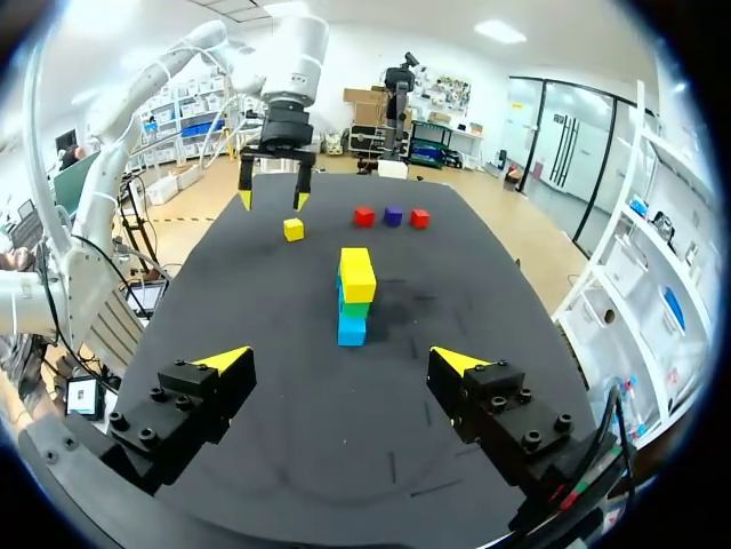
the yellow cube @ [359, 279] physical width: 3.3cm.
viewer distance to the purple cube @ [394, 214]: 50.5cm.
camera-nearest of the red cube @ [419, 216] and the yellow cube @ [359, 279]: The yellow cube.
